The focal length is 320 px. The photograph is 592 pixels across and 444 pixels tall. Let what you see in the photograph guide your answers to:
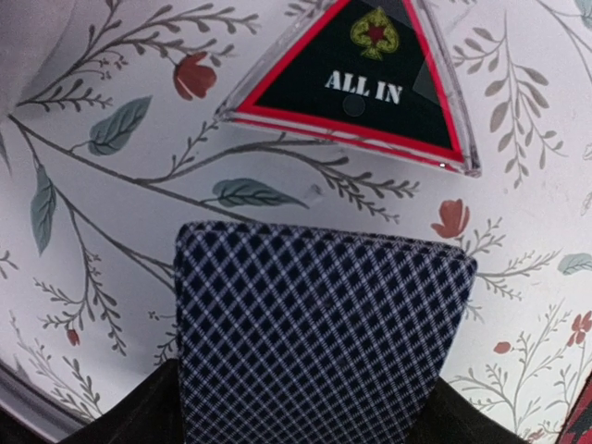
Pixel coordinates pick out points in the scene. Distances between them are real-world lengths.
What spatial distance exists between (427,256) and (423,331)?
1.8 cm

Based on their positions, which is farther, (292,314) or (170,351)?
(170,351)

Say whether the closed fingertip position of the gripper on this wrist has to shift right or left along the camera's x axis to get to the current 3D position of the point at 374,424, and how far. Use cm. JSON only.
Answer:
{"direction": "right", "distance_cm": 2.1}

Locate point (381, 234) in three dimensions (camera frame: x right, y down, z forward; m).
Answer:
(0.024, 0.005, 0.083)

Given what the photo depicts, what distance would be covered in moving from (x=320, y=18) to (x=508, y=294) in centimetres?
10.3

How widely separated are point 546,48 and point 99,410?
8.63 inches

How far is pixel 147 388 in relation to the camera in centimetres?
7.1

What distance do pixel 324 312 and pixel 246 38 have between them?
2.68 inches

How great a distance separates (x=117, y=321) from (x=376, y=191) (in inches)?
3.56

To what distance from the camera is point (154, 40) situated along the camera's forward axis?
0.071 meters

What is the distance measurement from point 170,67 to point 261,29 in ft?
0.085

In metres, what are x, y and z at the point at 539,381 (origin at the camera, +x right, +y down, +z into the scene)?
(0.113, 0.075, 0.100)

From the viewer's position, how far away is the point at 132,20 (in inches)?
2.72

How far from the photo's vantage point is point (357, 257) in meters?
0.060

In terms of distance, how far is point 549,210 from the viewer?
0.082m

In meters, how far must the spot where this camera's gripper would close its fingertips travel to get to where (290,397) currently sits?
0.028

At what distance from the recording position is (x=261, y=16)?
2.75 inches

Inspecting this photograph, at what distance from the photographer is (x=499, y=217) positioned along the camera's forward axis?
0.271ft

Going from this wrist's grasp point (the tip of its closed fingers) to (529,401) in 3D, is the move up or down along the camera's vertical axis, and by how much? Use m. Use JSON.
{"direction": "down", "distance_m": 0.036}

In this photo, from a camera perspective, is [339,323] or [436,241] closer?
[339,323]

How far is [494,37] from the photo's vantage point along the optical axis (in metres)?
0.070

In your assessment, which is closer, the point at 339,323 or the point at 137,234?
the point at 339,323

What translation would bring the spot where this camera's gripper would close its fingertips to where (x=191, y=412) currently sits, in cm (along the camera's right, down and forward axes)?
(-2.7, -0.1, -2.5)

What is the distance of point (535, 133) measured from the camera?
7.7 cm

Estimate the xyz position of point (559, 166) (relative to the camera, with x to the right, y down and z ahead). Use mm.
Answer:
(89, -17, 79)
